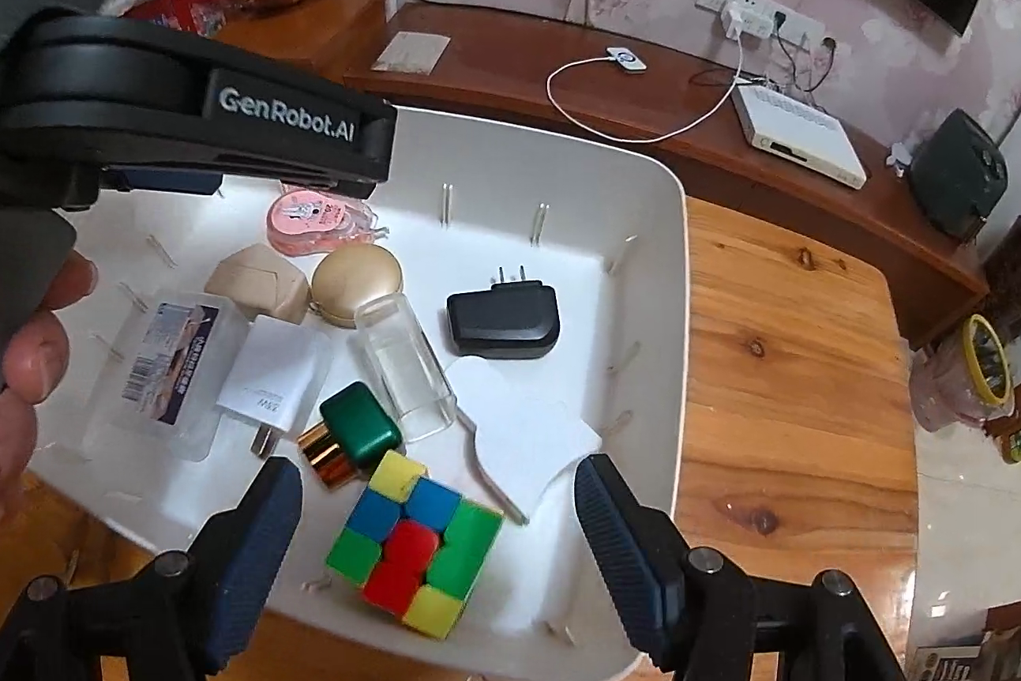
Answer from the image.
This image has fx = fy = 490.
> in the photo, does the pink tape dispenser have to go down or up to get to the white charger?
down
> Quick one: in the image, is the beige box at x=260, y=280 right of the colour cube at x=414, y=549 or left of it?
left
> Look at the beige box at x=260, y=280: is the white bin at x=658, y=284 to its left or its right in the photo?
right
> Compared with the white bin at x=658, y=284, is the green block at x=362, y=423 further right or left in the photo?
left
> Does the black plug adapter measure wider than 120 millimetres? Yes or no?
no
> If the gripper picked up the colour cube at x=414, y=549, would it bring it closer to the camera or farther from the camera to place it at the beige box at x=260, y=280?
farther
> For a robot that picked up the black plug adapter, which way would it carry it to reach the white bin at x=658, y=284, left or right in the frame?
right
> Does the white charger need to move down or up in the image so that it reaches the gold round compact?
up
